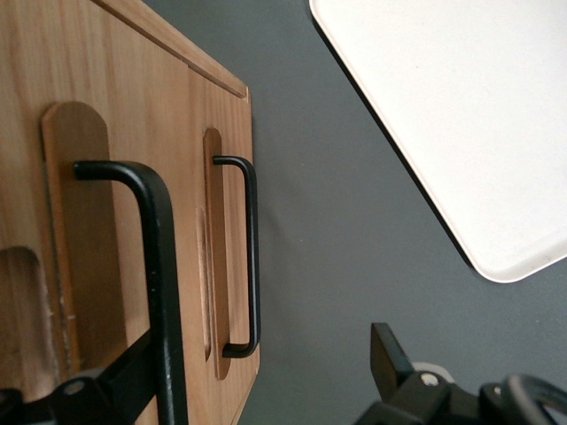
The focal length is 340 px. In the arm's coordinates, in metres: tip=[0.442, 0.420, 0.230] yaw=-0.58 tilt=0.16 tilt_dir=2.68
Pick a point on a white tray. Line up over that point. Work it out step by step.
White tray: pixel (463, 79)
Where the gripper would land: (313, 227)
Offset right in the picture ≈ 0.156 m
Offset up in the picture ≈ 0.156 m
Picture right, in the arm's axes = (cos(yaw), sin(yaw)) = (cos(-0.58), sin(-0.58)) = (0.836, -0.548)
Picture up, in the arm's axes = (-sin(yaw), cos(yaw)) = (0.548, 0.836)
Move = offset right × picture right + offset up × picture up = 0.156 × (0.836, -0.548) + 0.156 × (0.548, 0.836) = (0.216, 0.045) m
New position = tip + move = (0.442, 0.420) + (0.216, 0.045) = (0.658, 0.465) m
Distance to move = √(0.216² + 0.045²) = 0.221 m
Lined up to begin with (within 0.02 m)? 0.221 ≥ 0.02, so no
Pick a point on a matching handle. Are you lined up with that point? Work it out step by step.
Matching handle: pixel (233, 350)
Where the gripper would land: (313, 227)
Offset right in the picture ≈ -0.057 m
Offset up in the picture ≈ -0.079 m
Picture right, in the arm's axes = (cos(yaw), sin(yaw)) = (cos(-0.58), sin(-0.58)) = (0.836, -0.548)
Picture up, in the arm's axes = (-sin(yaw), cos(yaw)) = (0.548, 0.836)
Move = offset right × picture right + offset up × picture up = -0.057 × (0.836, -0.548) + (-0.079) × (0.548, 0.836) = (-0.091, -0.035) m
New position = tip + move = (0.442, 0.420) + (-0.091, -0.035) = (0.351, 0.385) m
Distance to move = √((-0.091)² + (-0.035)²) = 0.097 m
Lined up (within 0.02 m)? 0.097 ≥ 0.02, so no
